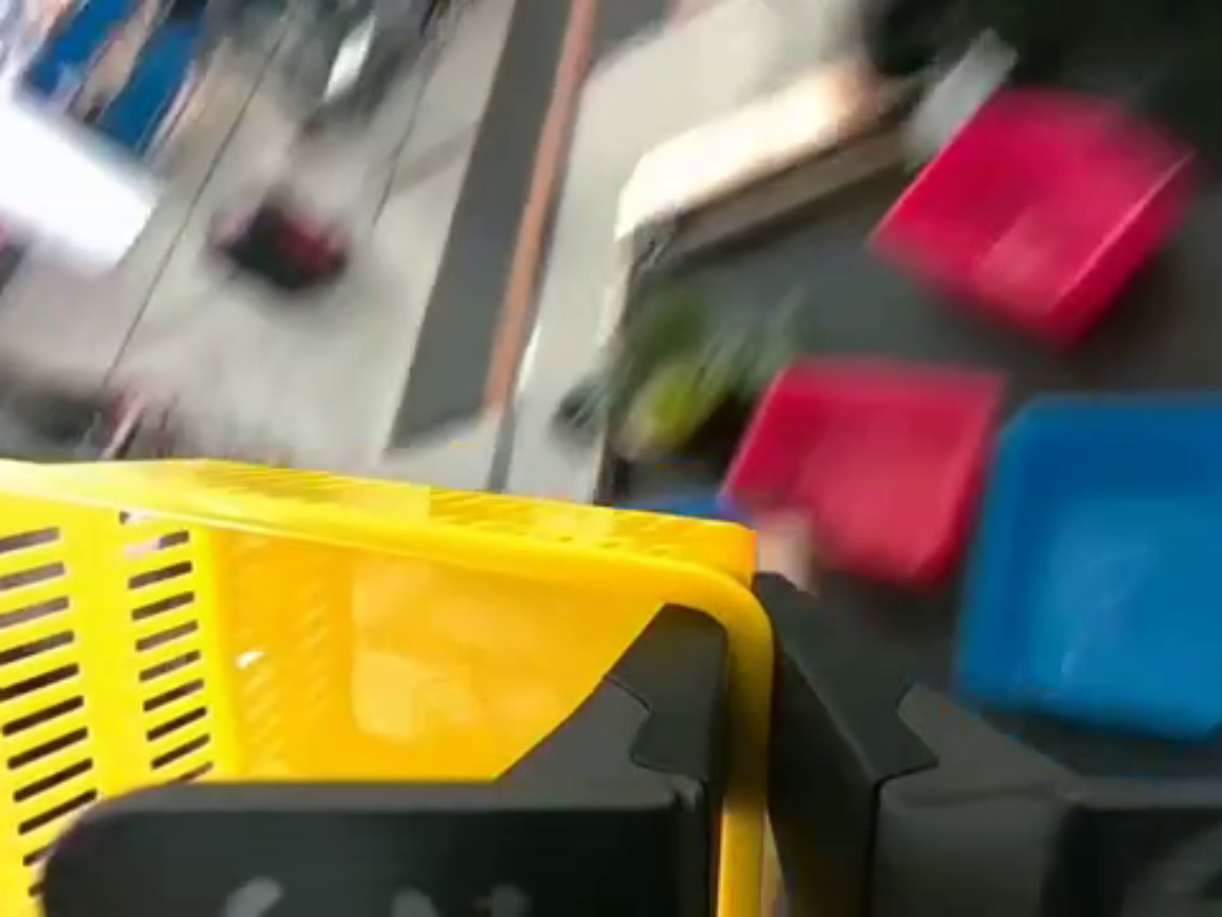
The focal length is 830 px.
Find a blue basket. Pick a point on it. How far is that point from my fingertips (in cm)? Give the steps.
Where the fingertips would meet: pixel (737, 610), depth ≈ 11.0 cm
Blue basket: pixel (1108, 625), depth ≈ 43.4 cm
Ahead = object depth − fingertip depth = 43.4 − 11.0 = 32.4 cm
Right of the fingertips ≈ 22.7 cm
Down from the fingertips ≈ 6.5 cm
Total distance = √(ahead² + right² + down²) = √(32.4² + 22.7² + 6.5²) = 40.1 cm
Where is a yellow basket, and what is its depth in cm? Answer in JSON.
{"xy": [171, 620], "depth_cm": 17.6}
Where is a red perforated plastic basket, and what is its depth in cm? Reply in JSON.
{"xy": [1029, 217], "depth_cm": 57.5}
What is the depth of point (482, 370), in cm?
247.4
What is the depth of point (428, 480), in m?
2.387
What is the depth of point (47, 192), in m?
4.410
